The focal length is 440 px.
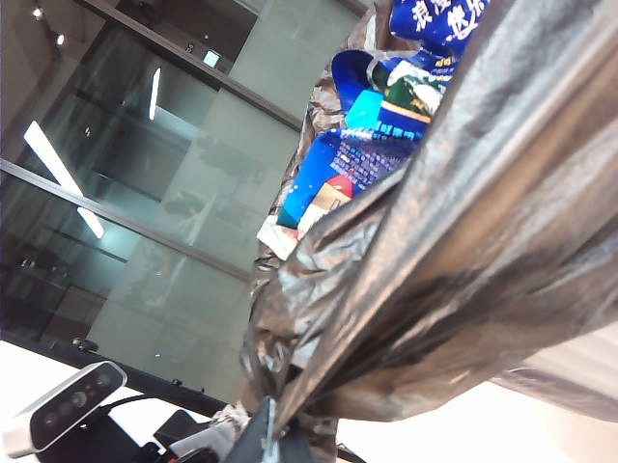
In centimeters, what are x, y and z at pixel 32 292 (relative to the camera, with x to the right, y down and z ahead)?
(-170.8, 37.9, 267.0)

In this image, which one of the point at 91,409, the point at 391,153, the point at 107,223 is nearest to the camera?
the point at 391,153

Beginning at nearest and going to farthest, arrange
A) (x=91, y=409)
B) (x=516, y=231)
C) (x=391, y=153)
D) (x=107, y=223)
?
(x=516, y=231) → (x=391, y=153) → (x=91, y=409) → (x=107, y=223)

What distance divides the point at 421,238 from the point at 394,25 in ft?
0.419

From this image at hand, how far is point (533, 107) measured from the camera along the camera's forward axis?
7.0 centimetres

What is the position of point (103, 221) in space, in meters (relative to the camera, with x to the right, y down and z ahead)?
(-1.248, -0.052, 2.612)

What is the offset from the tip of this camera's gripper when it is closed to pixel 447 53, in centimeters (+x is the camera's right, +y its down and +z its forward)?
(6.0, -10.5, 7.3)

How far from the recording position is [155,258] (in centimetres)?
256.3

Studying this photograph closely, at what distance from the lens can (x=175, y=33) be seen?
113.29 inches

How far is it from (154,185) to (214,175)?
41.6 centimetres

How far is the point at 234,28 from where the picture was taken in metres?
2.996

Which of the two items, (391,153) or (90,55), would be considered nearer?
(391,153)

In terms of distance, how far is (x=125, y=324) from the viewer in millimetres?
2465

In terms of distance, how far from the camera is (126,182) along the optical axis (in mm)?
2771

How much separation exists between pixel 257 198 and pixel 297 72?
0.912 m

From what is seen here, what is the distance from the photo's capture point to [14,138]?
264.4 cm

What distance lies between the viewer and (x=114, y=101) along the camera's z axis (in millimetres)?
2849

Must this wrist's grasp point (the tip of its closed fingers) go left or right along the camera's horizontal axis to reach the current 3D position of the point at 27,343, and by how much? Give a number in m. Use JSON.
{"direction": "left", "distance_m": 0.557}

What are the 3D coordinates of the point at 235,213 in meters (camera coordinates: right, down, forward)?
(-0.493, -0.103, 2.721)

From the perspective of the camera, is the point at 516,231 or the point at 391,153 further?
the point at 391,153

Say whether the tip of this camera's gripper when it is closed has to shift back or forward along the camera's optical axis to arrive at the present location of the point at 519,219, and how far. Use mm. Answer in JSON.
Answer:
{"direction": "back", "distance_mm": 19}

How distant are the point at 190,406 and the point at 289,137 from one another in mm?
2206

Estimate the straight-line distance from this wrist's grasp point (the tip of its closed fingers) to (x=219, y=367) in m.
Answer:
2.673

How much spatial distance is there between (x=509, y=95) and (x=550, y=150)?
0.45 inches

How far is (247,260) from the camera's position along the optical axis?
2.712 m

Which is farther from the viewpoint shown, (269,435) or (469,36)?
(469,36)

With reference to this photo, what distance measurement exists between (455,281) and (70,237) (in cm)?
303.3
